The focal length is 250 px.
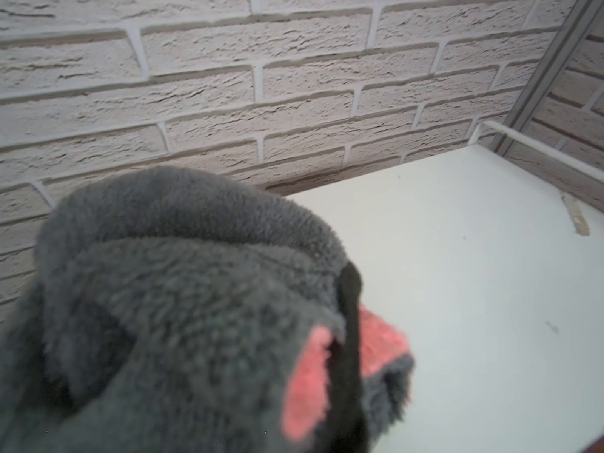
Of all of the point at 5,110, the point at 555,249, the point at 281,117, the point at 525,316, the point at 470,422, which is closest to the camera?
the point at 470,422

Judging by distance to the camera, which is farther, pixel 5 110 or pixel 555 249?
pixel 5 110

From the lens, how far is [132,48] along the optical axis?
26.8 centimetres

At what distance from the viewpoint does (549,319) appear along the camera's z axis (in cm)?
15.7

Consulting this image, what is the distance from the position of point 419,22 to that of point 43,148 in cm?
53.6

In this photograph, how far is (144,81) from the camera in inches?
11.48

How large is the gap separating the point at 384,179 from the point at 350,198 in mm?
44

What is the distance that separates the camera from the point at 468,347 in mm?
141

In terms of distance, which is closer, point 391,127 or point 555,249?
point 555,249

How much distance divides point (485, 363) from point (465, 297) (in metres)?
0.038

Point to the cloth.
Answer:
(173, 313)

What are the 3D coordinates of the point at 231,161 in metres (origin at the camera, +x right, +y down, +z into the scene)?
(-0.117, -0.099, 0.407)

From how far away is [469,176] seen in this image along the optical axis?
262 millimetres

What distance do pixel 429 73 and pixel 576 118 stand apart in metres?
0.325

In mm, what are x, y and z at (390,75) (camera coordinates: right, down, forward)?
(140, -229, 431)

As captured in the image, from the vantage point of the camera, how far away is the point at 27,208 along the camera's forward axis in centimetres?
31.1

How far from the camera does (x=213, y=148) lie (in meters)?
0.381

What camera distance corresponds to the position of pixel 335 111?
1.417 feet
